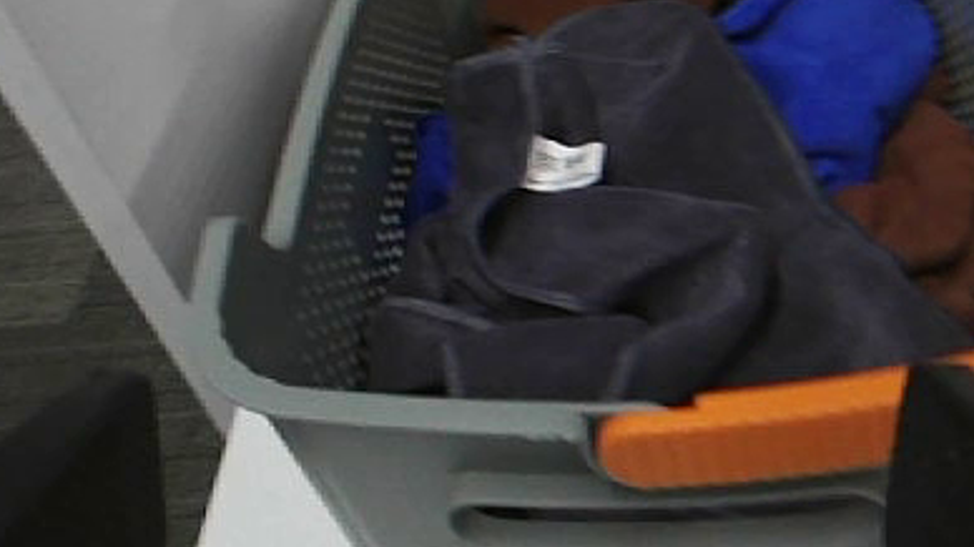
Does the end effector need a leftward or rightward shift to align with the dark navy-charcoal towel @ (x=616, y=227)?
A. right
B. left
A. right
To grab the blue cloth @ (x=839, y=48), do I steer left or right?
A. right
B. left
A. right
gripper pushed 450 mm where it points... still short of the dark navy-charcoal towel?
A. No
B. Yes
A. No
